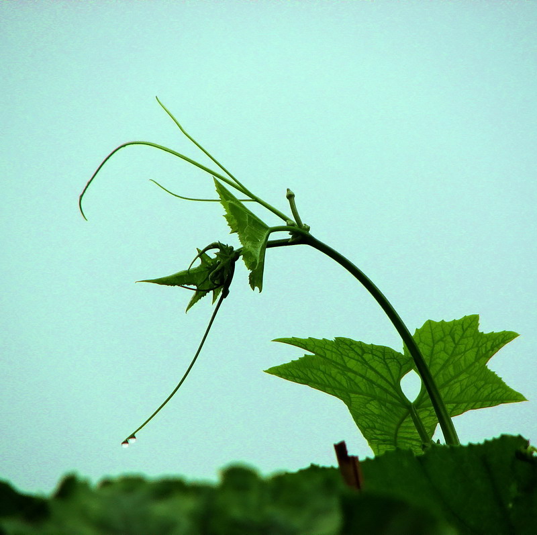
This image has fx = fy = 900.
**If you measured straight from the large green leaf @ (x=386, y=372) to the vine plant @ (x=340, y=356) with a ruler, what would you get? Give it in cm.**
Around 3.9 cm.

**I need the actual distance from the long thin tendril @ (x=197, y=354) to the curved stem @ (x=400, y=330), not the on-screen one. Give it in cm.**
I get 12.7 cm.

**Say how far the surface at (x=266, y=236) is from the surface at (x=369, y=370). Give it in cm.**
My estimate is 13.8 cm.

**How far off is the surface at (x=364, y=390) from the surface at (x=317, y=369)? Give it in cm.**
Somewhere around 4.0 cm.

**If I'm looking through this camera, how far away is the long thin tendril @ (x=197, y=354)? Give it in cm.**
Looks like 56.2 cm.

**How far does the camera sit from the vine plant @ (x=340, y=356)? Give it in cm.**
Maybe 59.7 cm.

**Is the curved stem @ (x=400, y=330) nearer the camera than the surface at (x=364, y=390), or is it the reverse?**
Should be the curved stem @ (x=400, y=330).

